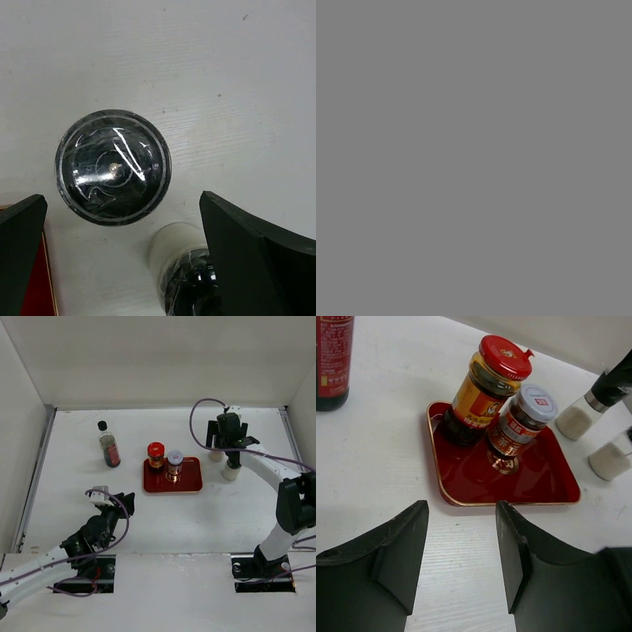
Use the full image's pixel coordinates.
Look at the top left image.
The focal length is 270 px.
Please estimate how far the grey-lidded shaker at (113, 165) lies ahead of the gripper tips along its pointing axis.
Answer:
1.0 centimeters
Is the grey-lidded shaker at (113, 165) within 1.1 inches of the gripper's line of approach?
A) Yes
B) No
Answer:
A) Yes
